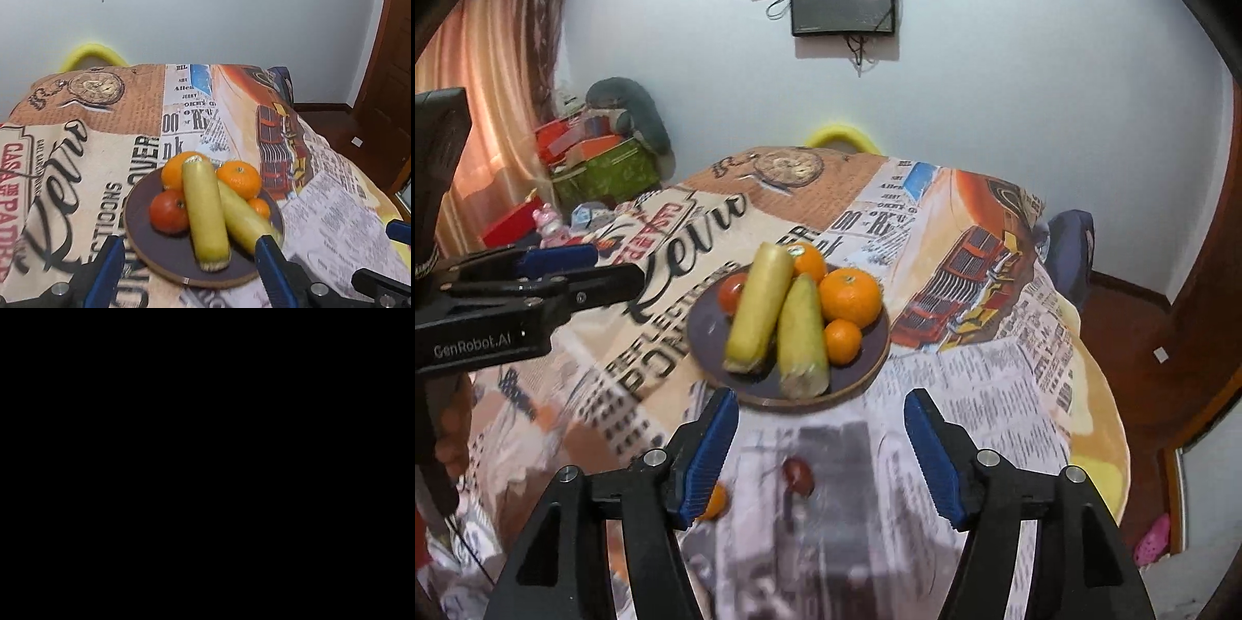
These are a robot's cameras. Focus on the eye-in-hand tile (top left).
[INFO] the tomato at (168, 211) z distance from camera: 26.1 cm
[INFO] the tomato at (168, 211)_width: 4.2 cm
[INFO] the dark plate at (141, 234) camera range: 26.7 cm
